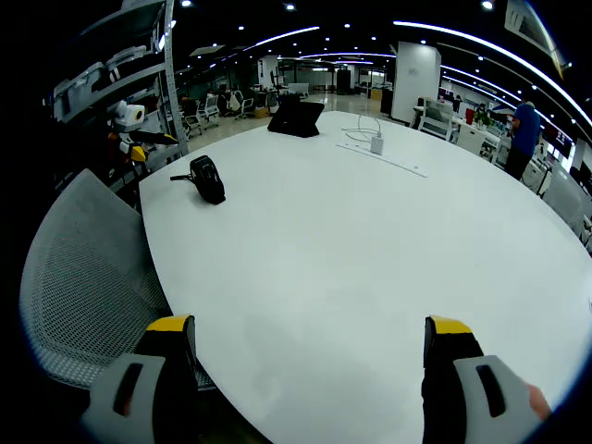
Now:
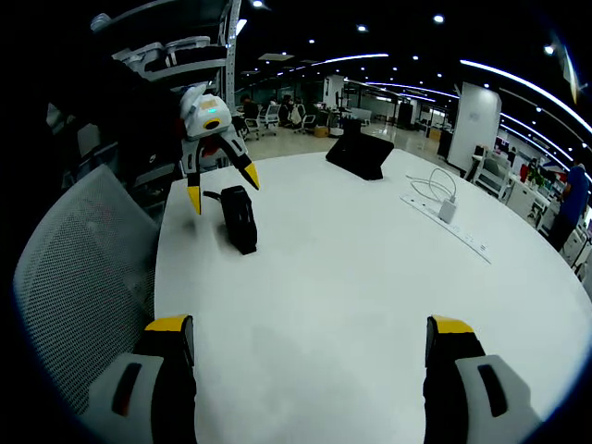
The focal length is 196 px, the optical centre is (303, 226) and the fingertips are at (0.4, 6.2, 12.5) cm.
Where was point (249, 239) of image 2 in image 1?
[218, 192]
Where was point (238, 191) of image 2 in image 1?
[203, 159]
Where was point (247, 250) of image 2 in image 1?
[218, 201]
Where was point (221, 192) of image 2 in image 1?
[189, 166]
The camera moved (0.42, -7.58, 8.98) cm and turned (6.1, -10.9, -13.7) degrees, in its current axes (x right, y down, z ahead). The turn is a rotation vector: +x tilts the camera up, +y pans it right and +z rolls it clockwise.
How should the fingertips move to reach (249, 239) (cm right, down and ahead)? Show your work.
Same point in image 1: (218, 192)
Lens distortion: too large to triangulate
Estimated depth ≈ 29.6 cm
Right of the camera ≈ -8.4 cm
Down from the camera ≈ 1.9 cm
From the fingertips = (right, down, depth) - fingertips = (-8.4, 1.9, 29.6) - (0.4, 6.2, 12.5) = (-8.8, -4.3, 17.1) cm
Between the fingers? no
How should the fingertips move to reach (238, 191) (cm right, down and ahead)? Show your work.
Same point in image 1: (203, 159)
Lens distortion: too large to triangulate
Estimated depth ≈ 29.0 cm
Right of the camera ≈ -10.1 cm
Down from the camera ≈ -5.4 cm
From the fingertips = (right, down, depth) - fingertips = (-10.1, -5.4, 29.0) - (0.4, 6.2, 12.5) = (-10.5, -11.6, 16.5) cm
Between the fingers? no
